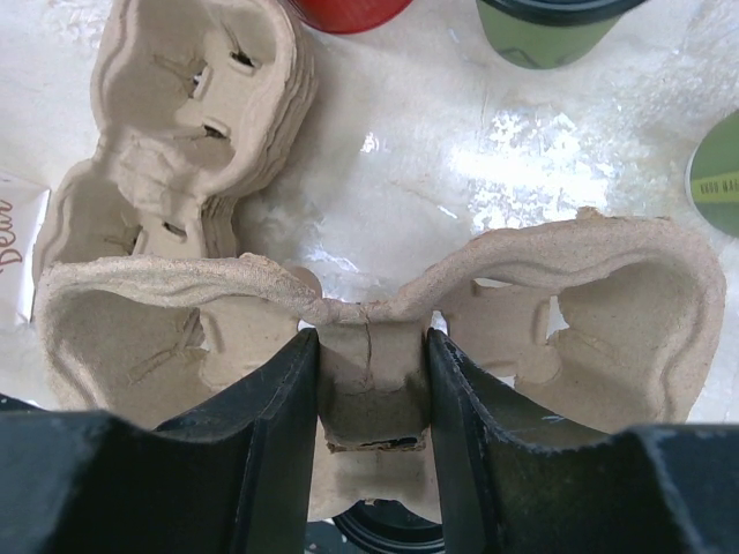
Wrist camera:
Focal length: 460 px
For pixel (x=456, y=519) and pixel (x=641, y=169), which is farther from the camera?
Pixel (x=641, y=169)
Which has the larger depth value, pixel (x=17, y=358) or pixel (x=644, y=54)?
Pixel (x=17, y=358)
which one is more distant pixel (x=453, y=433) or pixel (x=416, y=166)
Pixel (x=416, y=166)
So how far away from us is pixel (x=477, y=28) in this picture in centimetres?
About 25cm
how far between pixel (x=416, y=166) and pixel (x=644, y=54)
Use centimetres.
About 13cm
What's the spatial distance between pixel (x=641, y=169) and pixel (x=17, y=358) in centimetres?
About 47cm
